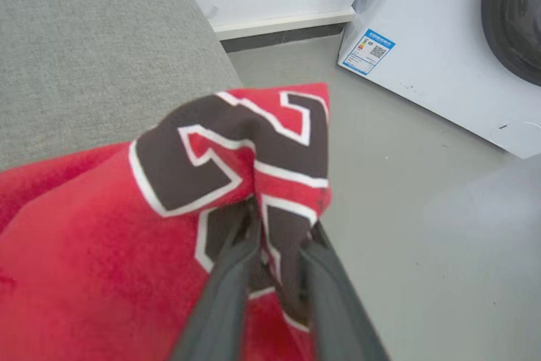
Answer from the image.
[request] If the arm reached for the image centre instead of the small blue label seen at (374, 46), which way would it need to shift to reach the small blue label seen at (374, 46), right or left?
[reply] right
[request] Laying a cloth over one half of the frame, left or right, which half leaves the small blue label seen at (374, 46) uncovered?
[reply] left
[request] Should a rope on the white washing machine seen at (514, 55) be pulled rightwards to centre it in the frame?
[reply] no
